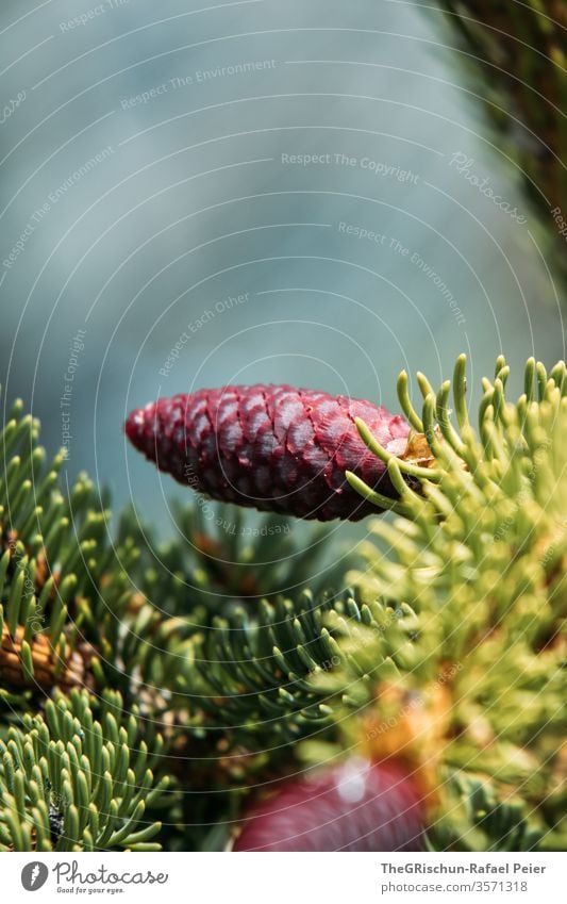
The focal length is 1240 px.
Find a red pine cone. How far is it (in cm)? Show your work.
Pixel: (270, 447)
Edge pixels: (126, 430), (402, 452)
Size in the image = √((402 - 126)² + (452 - 430)²) = 277 px
Actual size ≈ 4.8 cm
Depth = focal length · actual size / size in the image = 1240 · 4.8 / 277 = 21.5 cm
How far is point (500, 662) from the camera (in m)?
0.200
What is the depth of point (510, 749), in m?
0.199
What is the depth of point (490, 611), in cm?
20.3
